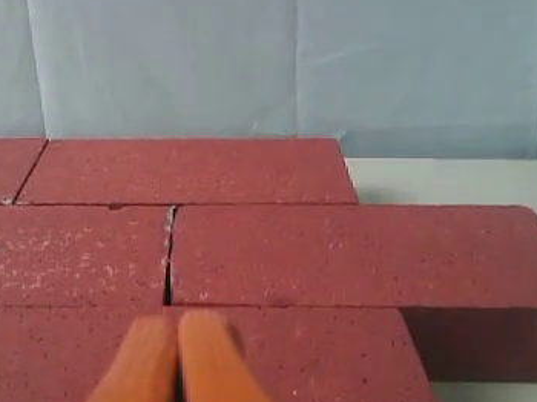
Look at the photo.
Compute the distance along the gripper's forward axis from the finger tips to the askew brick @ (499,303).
about 251mm
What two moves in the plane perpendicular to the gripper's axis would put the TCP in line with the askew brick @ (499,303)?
right 170mm and down 135mm
